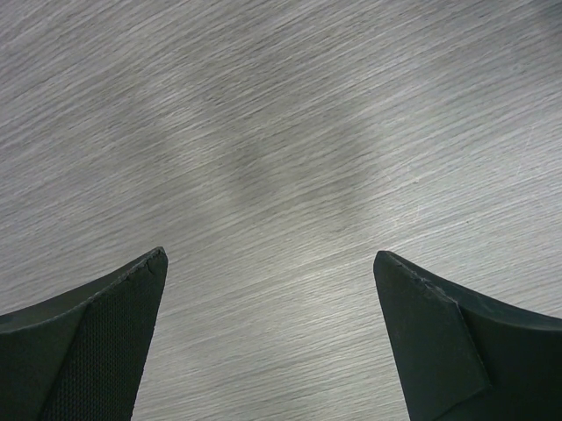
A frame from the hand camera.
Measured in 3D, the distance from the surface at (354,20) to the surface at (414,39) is 3 cm.
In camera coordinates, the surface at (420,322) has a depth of 11 cm.
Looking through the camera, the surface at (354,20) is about 19 cm away.
